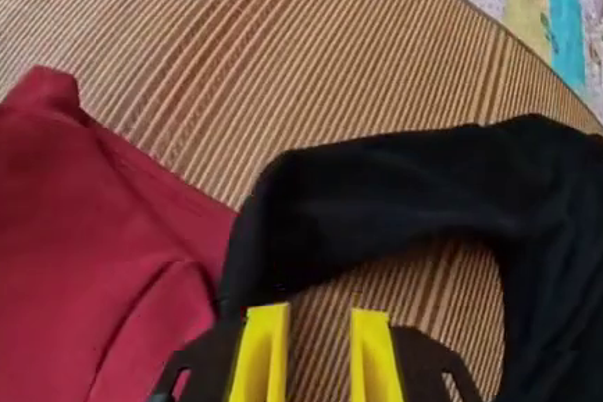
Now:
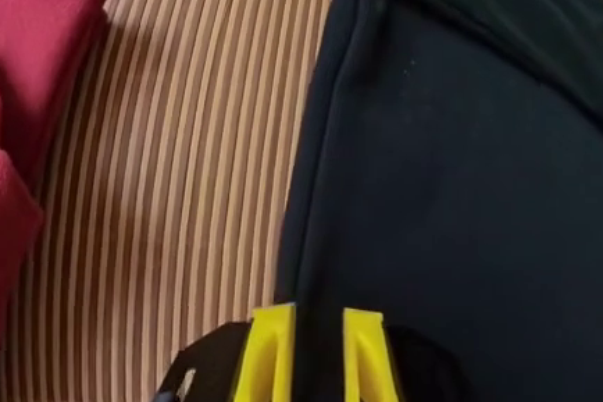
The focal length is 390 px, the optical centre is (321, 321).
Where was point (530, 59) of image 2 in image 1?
[551, 309]
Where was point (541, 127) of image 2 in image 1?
[549, 360]
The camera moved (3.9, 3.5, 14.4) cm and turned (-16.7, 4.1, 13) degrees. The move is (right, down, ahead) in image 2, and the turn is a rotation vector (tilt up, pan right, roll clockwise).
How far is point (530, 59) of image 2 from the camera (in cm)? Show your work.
Same point in image 1: (551, 309)
Lens distortion: too large to triangulate
Estimated depth: about 27.6 cm
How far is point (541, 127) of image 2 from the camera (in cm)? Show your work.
Same point in image 1: (549, 360)
Lens distortion: too large to triangulate
Estimated depth: about 30.3 cm
